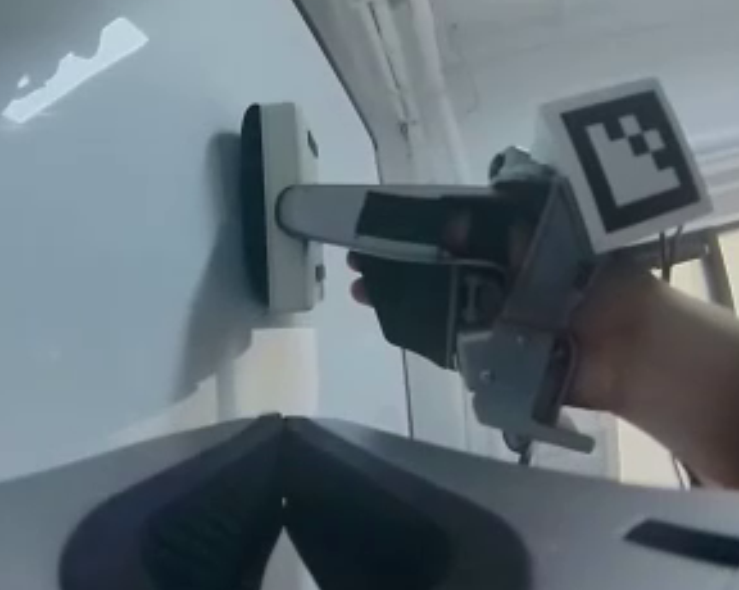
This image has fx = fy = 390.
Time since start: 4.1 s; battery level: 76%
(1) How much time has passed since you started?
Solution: It has been 4.1 seconds since I started.
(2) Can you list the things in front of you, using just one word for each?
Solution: Eraser, board, glove, arm, marker, gripper
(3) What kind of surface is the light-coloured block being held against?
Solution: A smooth, shiny, whitish board
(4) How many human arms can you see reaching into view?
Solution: Just one
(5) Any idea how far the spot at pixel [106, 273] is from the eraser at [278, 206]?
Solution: 87 mm
